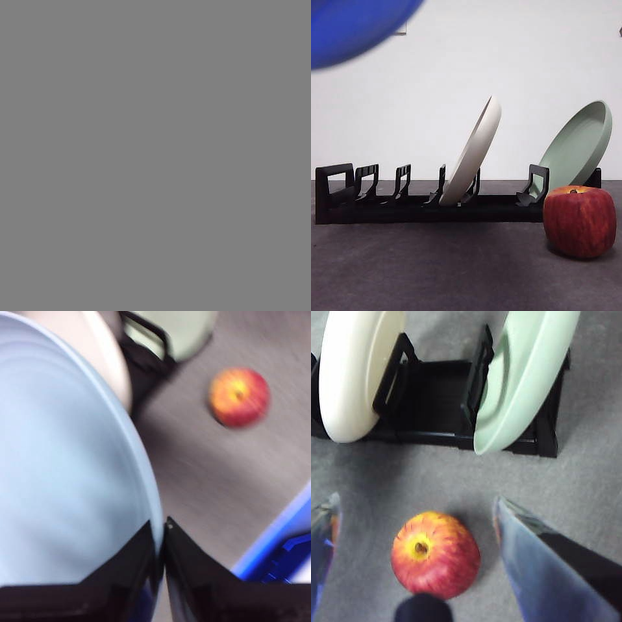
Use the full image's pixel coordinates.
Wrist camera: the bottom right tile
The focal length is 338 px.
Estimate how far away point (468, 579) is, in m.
0.28
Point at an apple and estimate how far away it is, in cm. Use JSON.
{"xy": [435, 553], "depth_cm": 27.3}
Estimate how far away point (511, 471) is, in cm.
34.4
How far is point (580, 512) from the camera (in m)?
0.30
